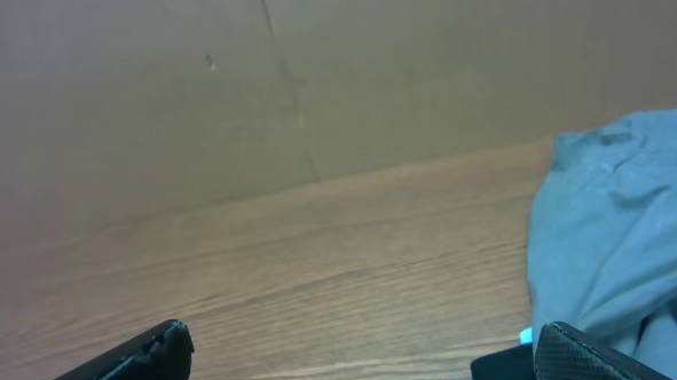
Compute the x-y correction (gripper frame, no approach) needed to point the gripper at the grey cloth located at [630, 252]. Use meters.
right: 0.201; down: 0.077

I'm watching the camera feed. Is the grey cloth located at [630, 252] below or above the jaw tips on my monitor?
above

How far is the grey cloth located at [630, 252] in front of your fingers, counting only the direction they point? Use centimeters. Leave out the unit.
16.8

